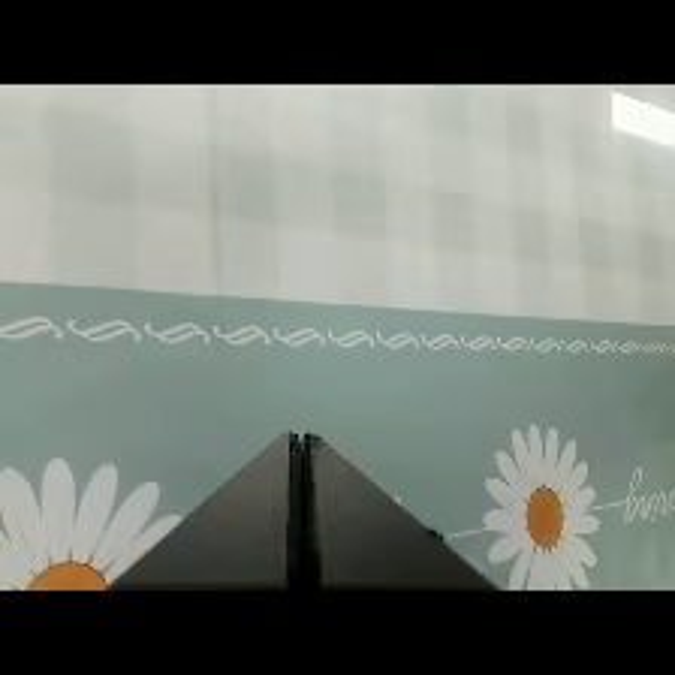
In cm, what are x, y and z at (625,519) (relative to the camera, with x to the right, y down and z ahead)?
(22.6, 12.4, 52.6)

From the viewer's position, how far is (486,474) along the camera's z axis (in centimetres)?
44.6

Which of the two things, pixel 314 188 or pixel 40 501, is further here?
pixel 314 188

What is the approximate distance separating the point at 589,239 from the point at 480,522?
0.24 meters

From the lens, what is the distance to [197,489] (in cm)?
32.8

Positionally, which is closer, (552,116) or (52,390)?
(52,390)

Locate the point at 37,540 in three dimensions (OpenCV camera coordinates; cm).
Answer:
(-10.9, 7.5, 28.4)

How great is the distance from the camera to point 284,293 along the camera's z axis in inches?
14.64

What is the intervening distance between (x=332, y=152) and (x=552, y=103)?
8.85 inches

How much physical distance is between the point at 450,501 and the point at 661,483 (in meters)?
0.23

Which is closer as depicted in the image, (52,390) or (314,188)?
(52,390)

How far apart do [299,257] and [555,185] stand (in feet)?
0.81

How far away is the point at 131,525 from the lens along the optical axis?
0.31 metres

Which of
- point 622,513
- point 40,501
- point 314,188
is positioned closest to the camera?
point 40,501

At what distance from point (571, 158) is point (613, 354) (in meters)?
0.15

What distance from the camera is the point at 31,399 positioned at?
290 millimetres

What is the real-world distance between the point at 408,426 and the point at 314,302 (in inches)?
3.60

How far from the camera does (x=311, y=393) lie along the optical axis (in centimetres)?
37.4

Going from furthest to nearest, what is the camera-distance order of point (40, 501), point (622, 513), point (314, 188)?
point (622, 513)
point (314, 188)
point (40, 501)

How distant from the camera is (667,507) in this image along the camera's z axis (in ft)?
1.84

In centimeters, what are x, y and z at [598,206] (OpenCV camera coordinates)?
(21.9, -11.0, 55.8)

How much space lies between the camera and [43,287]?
0.30 meters

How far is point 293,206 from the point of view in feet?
1.25
